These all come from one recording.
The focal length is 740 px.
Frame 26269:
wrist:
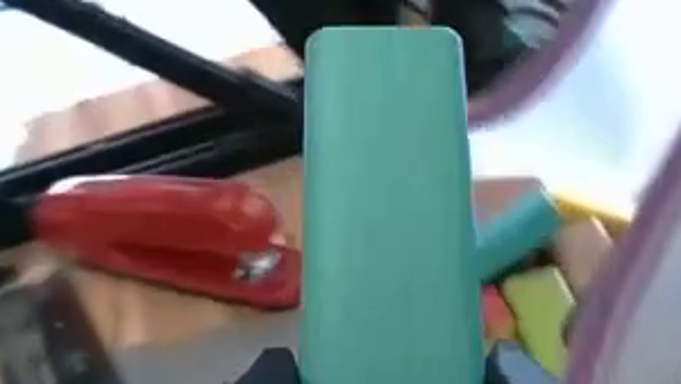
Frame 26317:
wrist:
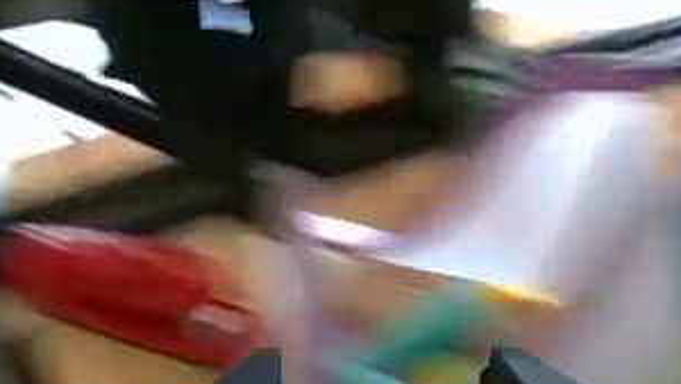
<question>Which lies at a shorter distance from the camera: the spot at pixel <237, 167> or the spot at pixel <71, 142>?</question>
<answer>The spot at pixel <237, 167></answer>
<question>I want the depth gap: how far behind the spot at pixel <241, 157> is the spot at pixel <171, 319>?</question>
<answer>6.7 inches</answer>
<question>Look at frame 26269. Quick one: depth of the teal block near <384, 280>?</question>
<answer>4.0 inches</answer>
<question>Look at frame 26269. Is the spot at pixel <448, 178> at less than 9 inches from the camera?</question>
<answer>Yes</answer>
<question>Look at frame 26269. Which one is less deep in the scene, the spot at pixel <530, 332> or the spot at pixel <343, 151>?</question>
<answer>The spot at pixel <343, 151></answer>
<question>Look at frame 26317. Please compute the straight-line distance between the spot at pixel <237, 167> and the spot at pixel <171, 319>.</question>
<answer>7.7 inches</answer>
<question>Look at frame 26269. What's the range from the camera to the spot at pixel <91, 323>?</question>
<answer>15.9 inches</answer>
